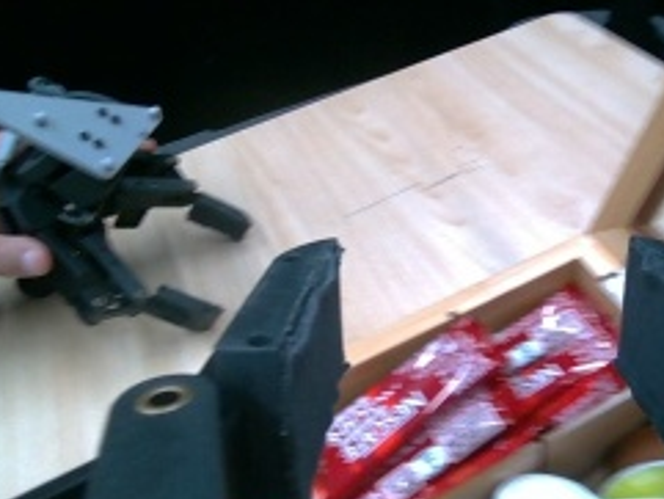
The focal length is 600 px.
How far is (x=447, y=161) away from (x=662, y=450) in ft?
0.897

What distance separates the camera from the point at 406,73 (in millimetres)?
542

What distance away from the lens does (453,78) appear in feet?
1.709

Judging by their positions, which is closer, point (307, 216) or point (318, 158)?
point (307, 216)

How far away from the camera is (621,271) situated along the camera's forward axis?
0.256 meters

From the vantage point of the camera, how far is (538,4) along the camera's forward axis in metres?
1.382

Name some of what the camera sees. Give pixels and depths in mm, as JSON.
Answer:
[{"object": "red packets", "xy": [455, 417], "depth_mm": 226}]

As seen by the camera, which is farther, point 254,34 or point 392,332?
point 254,34

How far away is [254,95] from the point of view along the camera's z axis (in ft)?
4.097

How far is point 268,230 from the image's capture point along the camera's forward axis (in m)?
0.437

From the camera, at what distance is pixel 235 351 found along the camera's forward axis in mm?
70

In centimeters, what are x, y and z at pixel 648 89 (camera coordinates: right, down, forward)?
(26.0, -13.2, 45.5)

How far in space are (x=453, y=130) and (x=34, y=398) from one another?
335mm

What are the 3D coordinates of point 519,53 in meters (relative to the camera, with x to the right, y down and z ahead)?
(0.172, -0.180, 0.528)

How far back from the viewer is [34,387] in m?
0.388

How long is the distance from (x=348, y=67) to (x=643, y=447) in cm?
116.5

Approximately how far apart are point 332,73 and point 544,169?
3.062ft
